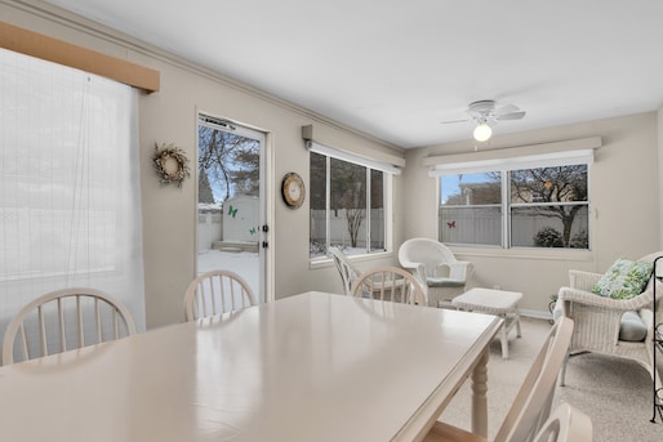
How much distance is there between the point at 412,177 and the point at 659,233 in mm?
2927

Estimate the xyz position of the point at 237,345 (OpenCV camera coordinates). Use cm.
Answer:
(-31, 41, 118)

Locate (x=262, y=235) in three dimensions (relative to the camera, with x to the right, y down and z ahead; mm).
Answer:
(-662, 138, 3452)

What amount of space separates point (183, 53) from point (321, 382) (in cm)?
254

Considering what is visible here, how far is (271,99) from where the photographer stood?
11.3 feet

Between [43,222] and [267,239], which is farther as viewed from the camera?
[267,239]

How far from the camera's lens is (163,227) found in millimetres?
2489

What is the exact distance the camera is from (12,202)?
5.58 feet

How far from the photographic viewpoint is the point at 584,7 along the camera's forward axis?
2.28 meters

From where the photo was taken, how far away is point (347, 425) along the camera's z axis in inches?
28.7

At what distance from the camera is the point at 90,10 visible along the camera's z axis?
207 cm

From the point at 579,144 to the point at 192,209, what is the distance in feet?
14.6

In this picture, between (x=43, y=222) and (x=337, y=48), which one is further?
(x=337, y=48)

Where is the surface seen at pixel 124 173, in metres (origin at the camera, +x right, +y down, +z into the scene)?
(-1.27, -0.29, 2.18)

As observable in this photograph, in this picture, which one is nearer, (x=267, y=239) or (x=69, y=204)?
(x=69, y=204)

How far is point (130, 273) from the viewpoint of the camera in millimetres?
2167

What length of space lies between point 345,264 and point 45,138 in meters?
2.47

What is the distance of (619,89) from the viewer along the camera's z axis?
3.63 m

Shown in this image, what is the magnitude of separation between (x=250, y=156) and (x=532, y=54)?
2321mm

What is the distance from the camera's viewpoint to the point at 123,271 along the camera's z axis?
213cm

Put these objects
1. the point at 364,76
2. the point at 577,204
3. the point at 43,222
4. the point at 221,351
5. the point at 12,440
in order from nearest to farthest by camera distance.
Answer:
1. the point at 12,440
2. the point at 221,351
3. the point at 43,222
4. the point at 364,76
5. the point at 577,204

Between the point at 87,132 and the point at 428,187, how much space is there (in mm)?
4725

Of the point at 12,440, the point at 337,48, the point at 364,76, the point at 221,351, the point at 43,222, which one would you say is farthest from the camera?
the point at 364,76
